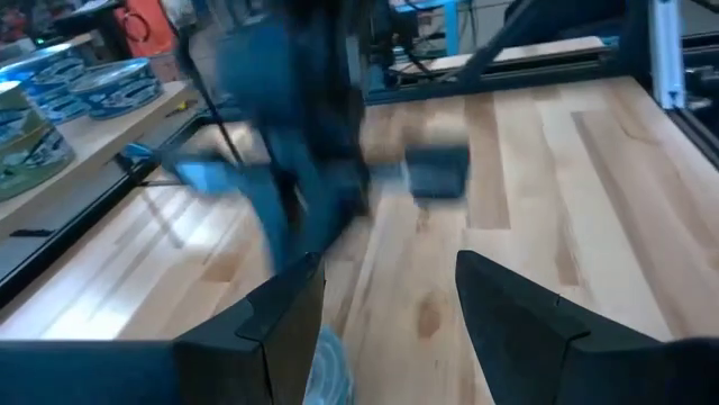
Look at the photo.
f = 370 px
(1) What lateral correction lines the TCP up with the gold-lidded tin near (36,151)?
Solution: From here, 25.8 cm to the left.
(2) Determine the lateral and vertical displacement of the end effector required to align it with the blue-labelled tin near (118,86) in the end effector's frame.
Solution: 25.6 cm to the left and 4.5 cm up, then it's aligned.
(3) how much further does the gripper need to advance to be level with the blue-labelled tin near (118,86)
Solution: 28.4 cm along the approach axis.
(4) The gold-lidded tin near (36,151): still ahead of the fingertips after they advance 20 cm in the direction they face? Return a boolean.
Solution: False
